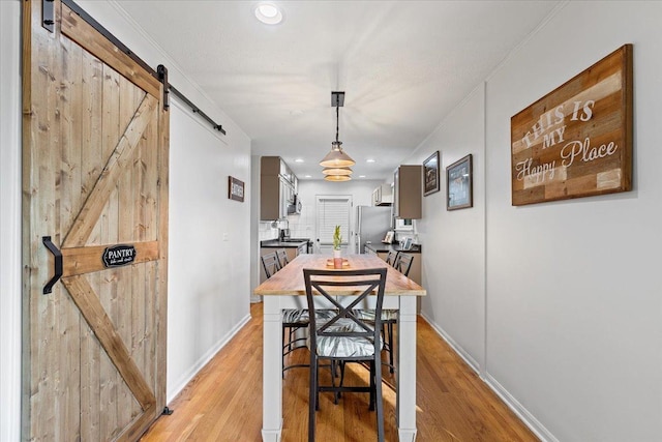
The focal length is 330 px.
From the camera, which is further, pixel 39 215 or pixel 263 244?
pixel 263 244

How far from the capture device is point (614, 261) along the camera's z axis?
144 centimetres

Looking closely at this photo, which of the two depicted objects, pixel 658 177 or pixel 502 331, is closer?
pixel 658 177

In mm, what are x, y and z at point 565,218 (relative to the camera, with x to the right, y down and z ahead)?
(1245, -11, 1749)

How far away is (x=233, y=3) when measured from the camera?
179cm

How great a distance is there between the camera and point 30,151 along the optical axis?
1275mm

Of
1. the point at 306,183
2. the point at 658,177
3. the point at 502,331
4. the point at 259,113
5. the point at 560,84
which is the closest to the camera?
the point at 658,177

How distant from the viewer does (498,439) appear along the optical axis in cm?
192

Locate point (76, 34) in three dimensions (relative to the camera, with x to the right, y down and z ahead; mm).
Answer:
(-1161, -848, 1498)

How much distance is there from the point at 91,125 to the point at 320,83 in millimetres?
1736

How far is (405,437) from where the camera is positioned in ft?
6.19

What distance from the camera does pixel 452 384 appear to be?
259 cm

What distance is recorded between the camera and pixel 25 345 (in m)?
1.27

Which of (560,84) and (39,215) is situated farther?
(560,84)

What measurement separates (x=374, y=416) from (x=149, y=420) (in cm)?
142

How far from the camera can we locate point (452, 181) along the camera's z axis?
3477mm

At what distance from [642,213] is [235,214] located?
3507 millimetres

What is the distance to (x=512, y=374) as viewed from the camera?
2230 mm

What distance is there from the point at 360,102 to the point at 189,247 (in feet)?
6.74

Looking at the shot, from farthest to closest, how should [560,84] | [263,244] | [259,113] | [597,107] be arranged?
[263,244]
[259,113]
[560,84]
[597,107]

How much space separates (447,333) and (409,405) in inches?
73.2

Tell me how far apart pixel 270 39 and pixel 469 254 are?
7.92ft

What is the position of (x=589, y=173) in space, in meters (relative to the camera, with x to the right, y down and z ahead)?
(1.22, -0.22, 1.55)
